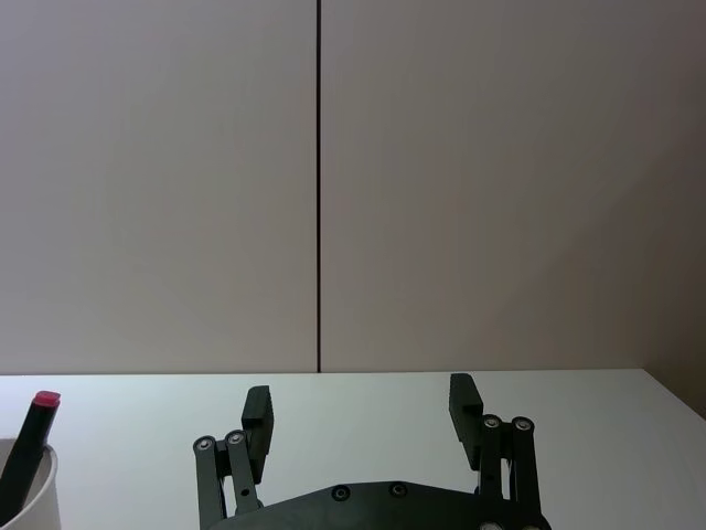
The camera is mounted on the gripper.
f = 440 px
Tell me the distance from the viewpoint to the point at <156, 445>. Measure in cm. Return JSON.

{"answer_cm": 42.2}

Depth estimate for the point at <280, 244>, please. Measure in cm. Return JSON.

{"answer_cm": 47.4}

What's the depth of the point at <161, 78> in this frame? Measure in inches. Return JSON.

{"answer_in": 16.2}

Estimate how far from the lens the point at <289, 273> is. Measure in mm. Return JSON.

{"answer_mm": 486}

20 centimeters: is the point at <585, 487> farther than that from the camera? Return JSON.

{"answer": true}

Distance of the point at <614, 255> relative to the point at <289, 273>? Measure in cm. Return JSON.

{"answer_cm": 36.6}

